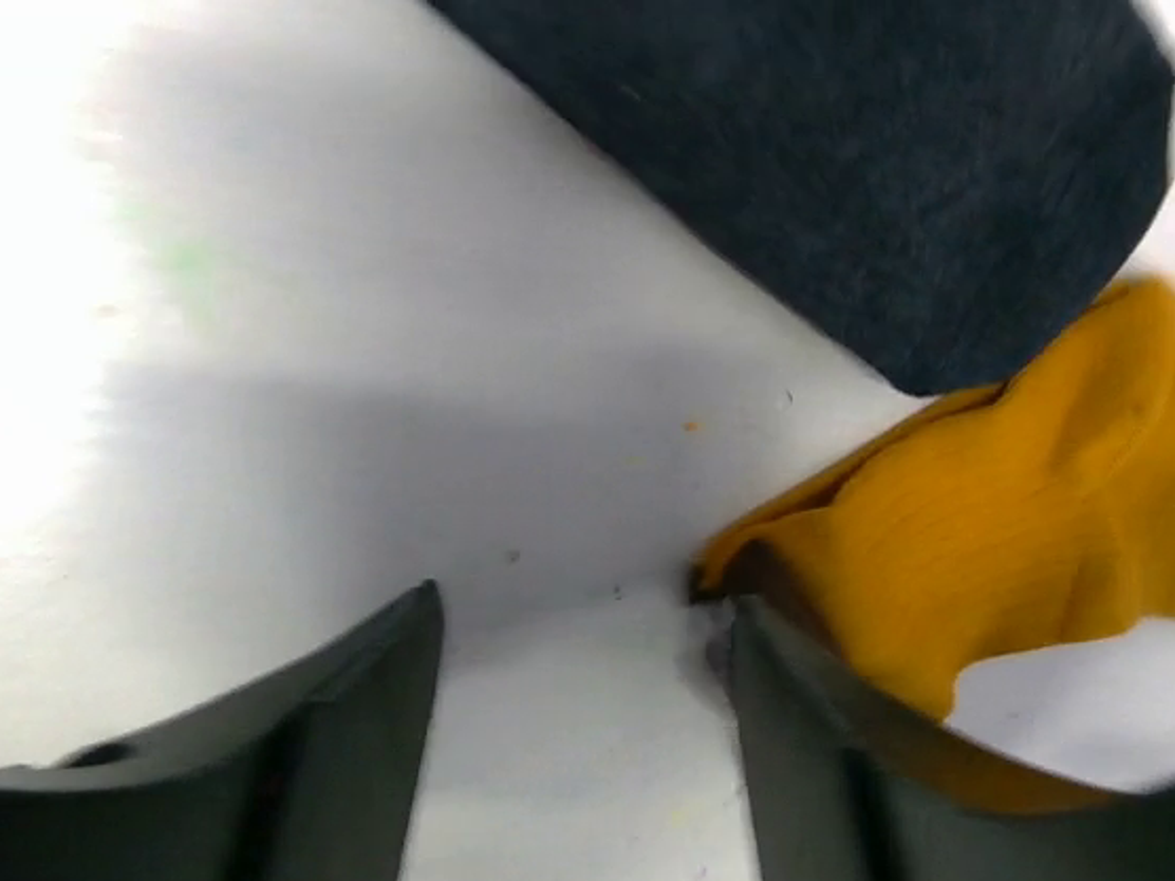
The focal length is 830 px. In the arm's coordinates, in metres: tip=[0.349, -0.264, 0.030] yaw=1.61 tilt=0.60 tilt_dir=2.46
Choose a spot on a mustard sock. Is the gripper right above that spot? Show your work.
Mustard sock: pixel (1093, 495)
Spot straight below the gripper: (548, 561)
Error right in the image ≈ 0.138 m
Error up in the image ≈ -0.003 m
Image right, in the arm's axes = (cos(yaw), sin(yaw)) = (cos(1.61), sin(1.61)) = (-0.039, 0.999)
Image up, in the arm's axes = (-sin(yaw), cos(yaw)) = (-0.999, -0.039)
Move = error right · image right + error up · image up = 0.138 · (-0.039, 0.999) + (-0.003) · (-0.999, -0.039) = (-0.002, 0.138) m
Goal = tip + move = (0.349, -0.264) + (-0.002, 0.138) = (0.347, -0.126) m
Length of the move = √((-0.002)² + 0.138²) = 0.138 m
Lined up (within 0.02 m)? 0.138 ≥ 0.02, so no
